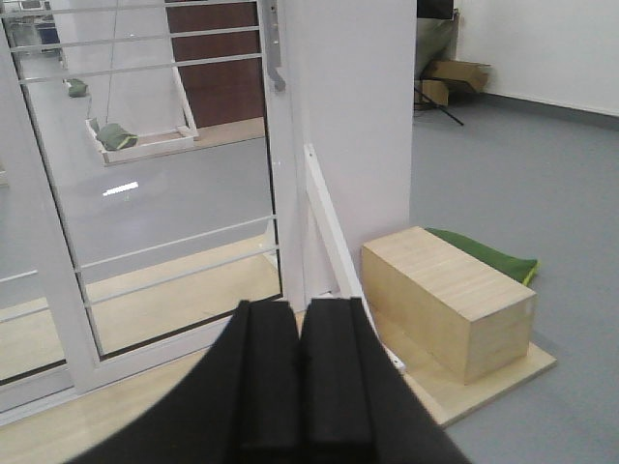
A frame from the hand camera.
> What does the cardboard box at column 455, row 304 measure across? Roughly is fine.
about 31 cm
